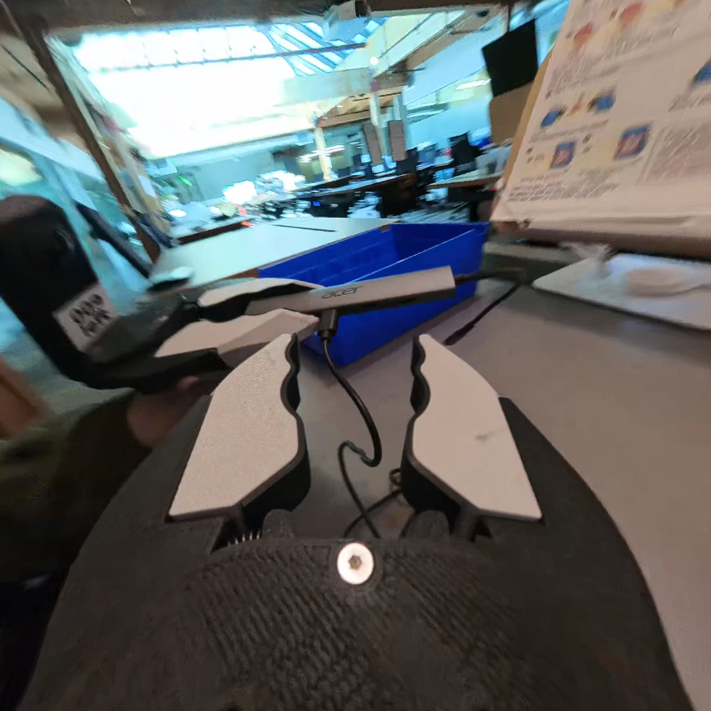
What distance is the surface at (104,12) from the camera at?
Around 3.39 m.
distance from camera to the surface at (195,28)?
Around 3.85 m.
What's the z-distance of the surface at (173,220) from the camera?
Around 4.98 m.
What's the range from the camera to the surface at (396,213)?
Around 3.56 m.
How much distance lies between the surface at (396,213) and the surface at (185,517), point to point?
Around 3.94 m.
